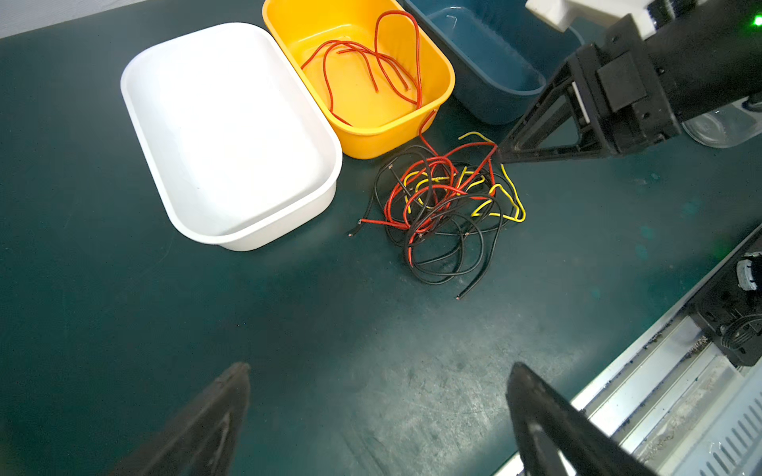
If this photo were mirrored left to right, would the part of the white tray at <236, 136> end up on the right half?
yes

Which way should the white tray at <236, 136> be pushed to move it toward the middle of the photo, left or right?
right

